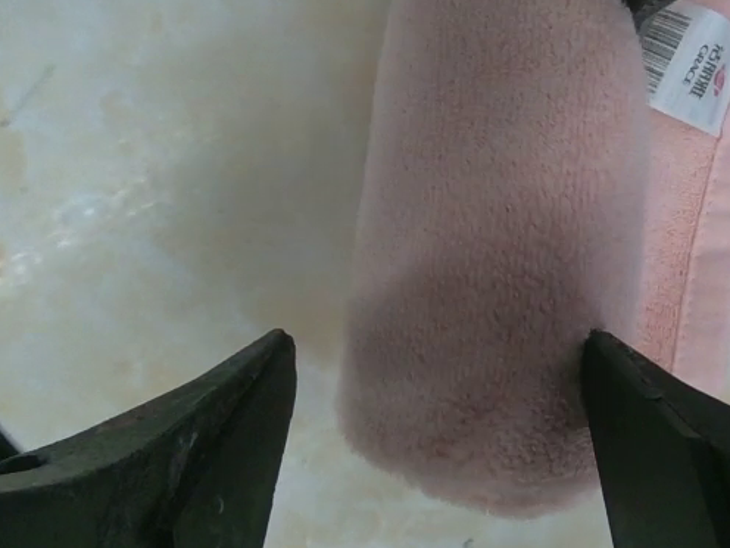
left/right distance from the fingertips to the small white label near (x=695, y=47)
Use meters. Right by 0.073 m.
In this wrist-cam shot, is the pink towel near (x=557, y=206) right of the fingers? Yes.
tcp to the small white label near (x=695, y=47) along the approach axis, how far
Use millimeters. 86 mm.
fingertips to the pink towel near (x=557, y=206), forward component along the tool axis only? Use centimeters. 1.0 cm.
